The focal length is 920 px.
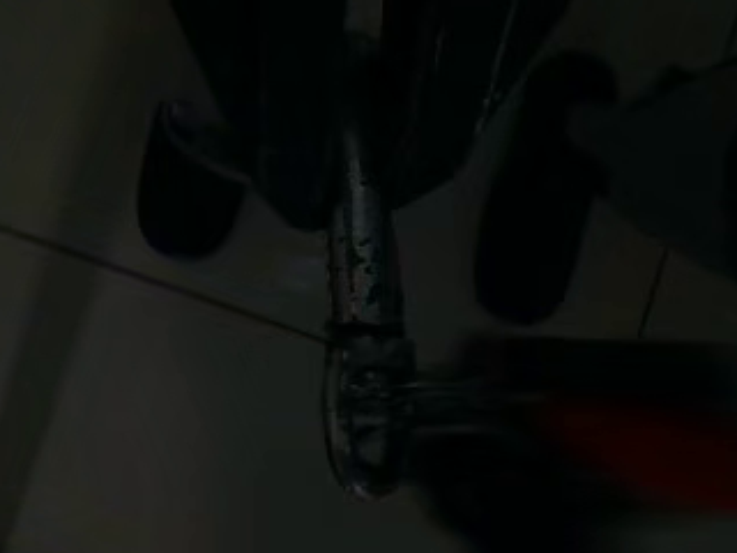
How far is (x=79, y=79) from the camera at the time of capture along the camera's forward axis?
62.5 centimetres

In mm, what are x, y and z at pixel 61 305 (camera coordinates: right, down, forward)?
(-213, 20, 616)

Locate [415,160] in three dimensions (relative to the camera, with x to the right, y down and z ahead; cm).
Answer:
(0.4, -1.1, 9.3)

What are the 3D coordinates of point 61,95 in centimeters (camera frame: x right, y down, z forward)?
(-21.3, -12.5, 62.3)

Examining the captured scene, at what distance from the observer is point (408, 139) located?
0.09 metres

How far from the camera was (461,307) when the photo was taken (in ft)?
2.19

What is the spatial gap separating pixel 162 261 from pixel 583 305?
0.30m

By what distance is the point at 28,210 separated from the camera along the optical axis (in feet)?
2.02

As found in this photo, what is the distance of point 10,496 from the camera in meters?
0.60

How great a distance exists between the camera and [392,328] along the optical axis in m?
0.11

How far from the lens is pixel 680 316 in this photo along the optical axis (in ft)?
2.27

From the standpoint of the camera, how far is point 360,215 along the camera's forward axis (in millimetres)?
97

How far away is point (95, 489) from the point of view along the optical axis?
0.61 metres
